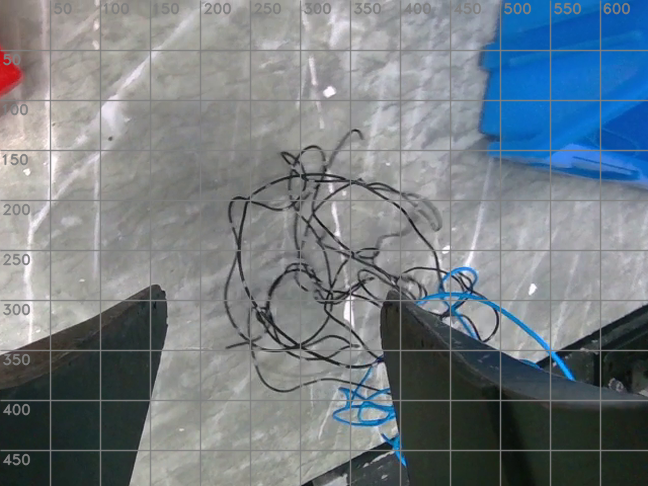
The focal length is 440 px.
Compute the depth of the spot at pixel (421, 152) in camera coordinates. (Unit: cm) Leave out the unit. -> 29.6
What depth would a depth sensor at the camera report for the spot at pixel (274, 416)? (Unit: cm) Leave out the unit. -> 28.2
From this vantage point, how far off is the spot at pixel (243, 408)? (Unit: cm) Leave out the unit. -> 27.0
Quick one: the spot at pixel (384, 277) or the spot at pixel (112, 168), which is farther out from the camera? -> spot at pixel (384, 277)
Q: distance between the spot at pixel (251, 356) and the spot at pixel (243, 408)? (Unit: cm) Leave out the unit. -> 3.5
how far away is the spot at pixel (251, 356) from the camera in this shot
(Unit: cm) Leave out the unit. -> 26.6
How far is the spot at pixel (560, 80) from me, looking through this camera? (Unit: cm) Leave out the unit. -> 25.6
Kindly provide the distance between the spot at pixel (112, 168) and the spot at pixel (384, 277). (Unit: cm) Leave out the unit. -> 18.3
